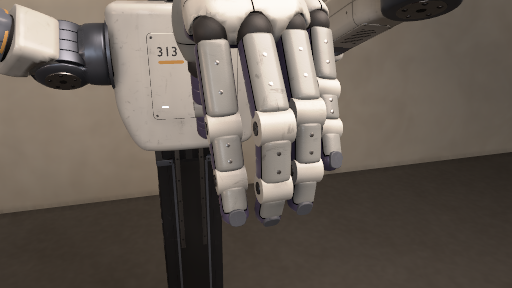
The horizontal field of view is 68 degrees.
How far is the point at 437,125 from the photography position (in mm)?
3054

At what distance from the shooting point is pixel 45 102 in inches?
86.63

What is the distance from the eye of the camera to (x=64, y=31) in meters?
0.64

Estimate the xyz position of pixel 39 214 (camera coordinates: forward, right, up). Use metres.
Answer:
(2.365, -1.343, -0.437)

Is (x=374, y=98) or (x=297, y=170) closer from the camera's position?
(x=297, y=170)

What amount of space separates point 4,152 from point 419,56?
2.81 metres

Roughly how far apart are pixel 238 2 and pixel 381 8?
364mm

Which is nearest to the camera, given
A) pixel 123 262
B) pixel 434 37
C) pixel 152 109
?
pixel 152 109

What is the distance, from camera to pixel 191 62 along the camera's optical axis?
0.25 m

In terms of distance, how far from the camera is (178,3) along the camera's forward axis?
0.22 meters

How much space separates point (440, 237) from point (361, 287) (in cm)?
69.3

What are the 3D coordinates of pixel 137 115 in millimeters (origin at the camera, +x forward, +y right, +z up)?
(702, -218, 52)

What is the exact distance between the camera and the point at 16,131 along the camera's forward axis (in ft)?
7.27

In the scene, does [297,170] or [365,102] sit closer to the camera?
[297,170]

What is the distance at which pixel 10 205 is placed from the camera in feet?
7.75

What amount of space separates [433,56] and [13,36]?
2.82m

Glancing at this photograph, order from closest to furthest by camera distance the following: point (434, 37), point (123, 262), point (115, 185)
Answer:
point (123, 262)
point (115, 185)
point (434, 37)

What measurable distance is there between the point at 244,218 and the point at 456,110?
10.840 feet

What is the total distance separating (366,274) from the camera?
1.91 m

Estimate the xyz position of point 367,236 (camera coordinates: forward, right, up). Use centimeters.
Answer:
(220.0, 64.4, -53.4)

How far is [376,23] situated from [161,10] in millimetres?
348

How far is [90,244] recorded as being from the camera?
82.54 inches
